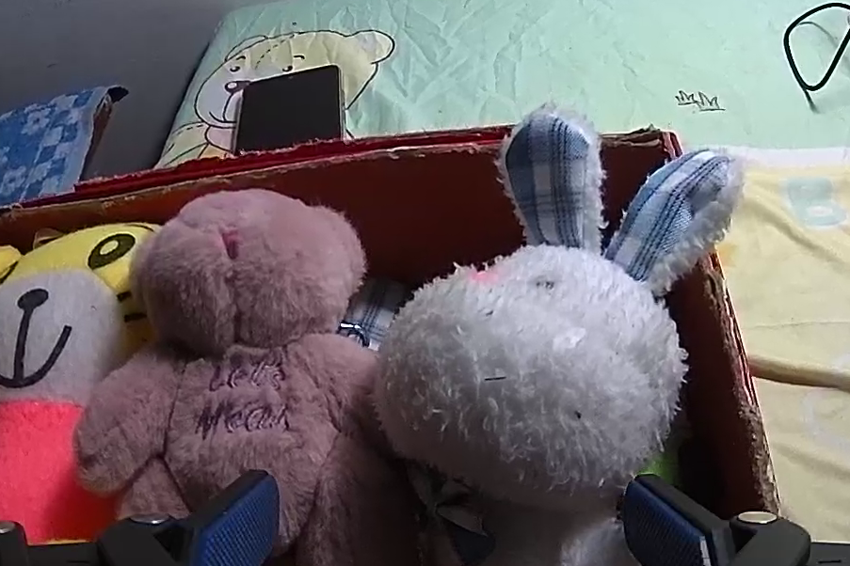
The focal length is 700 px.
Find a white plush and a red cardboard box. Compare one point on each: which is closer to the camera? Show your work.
White plush: pixel (530, 376), depth ≈ 14.9 cm
Red cardboard box: pixel (425, 202), depth ≈ 26.5 cm
Comparison: 14.9 < 26.5
Closer: white plush
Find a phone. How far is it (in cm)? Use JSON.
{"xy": [290, 109], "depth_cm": 46.3}
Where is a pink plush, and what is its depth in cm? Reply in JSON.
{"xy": [248, 376], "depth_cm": 18.4}
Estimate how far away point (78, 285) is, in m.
0.218
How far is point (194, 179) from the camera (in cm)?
25.5
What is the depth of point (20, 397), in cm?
19.8
